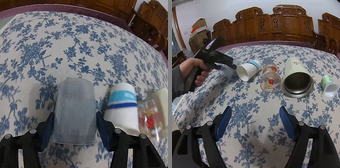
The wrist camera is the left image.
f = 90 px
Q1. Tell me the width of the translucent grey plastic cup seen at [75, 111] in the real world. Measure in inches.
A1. 2.0 in

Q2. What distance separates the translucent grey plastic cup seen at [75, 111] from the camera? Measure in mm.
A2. 98 mm

